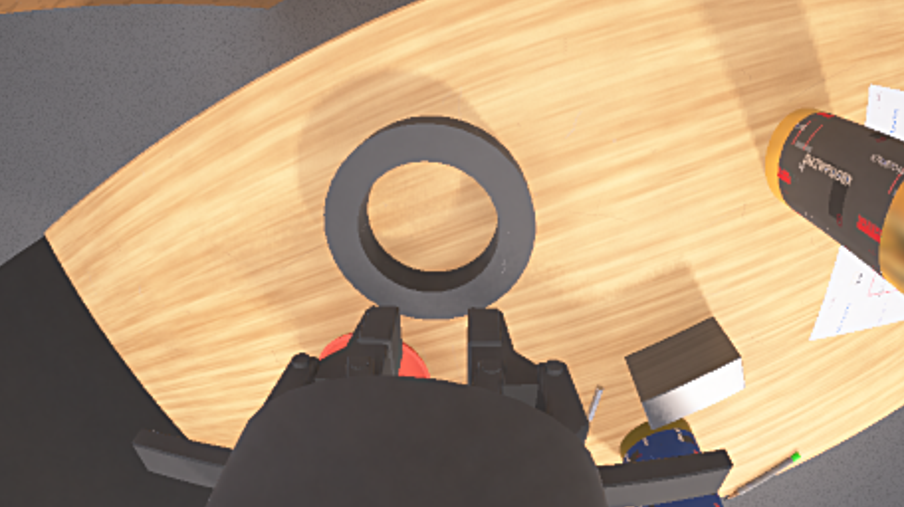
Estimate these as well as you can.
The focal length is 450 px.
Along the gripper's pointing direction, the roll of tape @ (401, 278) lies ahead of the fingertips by 11.7 cm.
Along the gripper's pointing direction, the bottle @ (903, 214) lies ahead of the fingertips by 0.7 cm.
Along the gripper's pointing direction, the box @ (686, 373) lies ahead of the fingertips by 9.0 cm.
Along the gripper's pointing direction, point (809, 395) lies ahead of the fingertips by 12.9 cm.
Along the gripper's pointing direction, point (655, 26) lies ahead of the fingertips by 12.3 cm.
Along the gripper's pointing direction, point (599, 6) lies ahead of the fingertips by 12.4 cm.
